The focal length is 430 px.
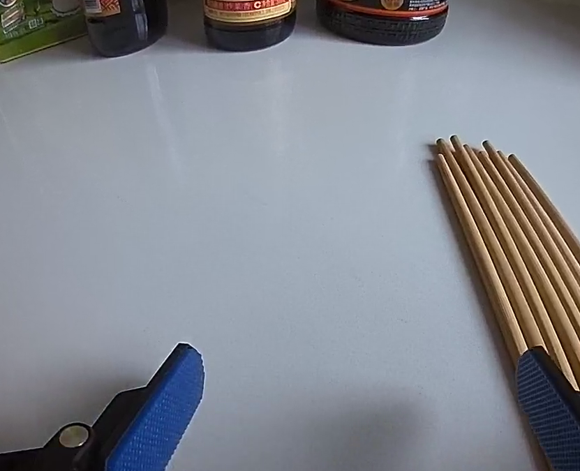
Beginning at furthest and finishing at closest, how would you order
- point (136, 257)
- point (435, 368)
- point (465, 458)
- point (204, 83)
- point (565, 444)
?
point (204, 83) → point (136, 257) → point (435, 368) → point (465, 458) → point (565, 444)

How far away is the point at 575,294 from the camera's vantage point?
148mm

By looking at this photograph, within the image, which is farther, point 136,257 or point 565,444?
point 136,257

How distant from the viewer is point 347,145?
0.696 feet

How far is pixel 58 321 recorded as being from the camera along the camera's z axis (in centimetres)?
15.8

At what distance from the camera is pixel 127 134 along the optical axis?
8.89 inches

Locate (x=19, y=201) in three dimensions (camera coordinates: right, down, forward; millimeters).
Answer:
(-150, -18, 200)

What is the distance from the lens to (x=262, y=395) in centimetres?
13.9

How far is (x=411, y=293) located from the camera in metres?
0.160

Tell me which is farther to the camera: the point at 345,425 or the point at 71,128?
the point at 71,128

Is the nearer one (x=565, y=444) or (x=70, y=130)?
(x=565, y=444)

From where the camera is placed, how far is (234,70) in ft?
0.852

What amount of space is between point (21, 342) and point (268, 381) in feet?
0.354

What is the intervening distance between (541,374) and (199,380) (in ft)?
0.305

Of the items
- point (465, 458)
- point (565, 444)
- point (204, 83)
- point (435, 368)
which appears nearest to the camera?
point (565, 444)

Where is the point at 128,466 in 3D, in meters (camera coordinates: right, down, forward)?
(-0.035, 0.047, 0.074)

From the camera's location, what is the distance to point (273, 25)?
0.263 metres

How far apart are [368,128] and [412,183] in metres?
0.044

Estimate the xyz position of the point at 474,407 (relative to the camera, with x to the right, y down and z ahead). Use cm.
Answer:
(6.2, 6.1, 13.0)

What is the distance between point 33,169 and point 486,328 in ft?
0.803

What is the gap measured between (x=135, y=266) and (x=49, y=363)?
56 millimetres

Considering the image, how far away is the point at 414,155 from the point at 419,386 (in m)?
0.119

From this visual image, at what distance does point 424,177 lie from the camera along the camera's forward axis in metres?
0.197
